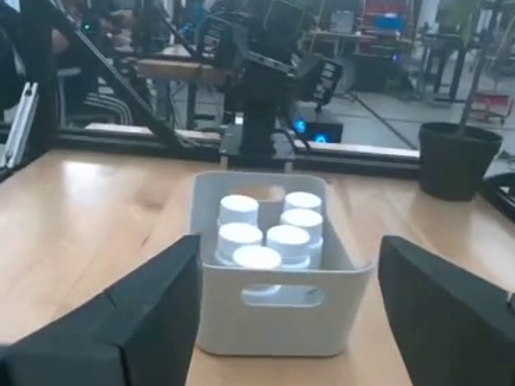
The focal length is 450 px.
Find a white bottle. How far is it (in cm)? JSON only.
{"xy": [288, 239], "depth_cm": 36.6}
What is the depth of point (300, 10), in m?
0.566
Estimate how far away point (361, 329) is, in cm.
38.0
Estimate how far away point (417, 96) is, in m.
4.720
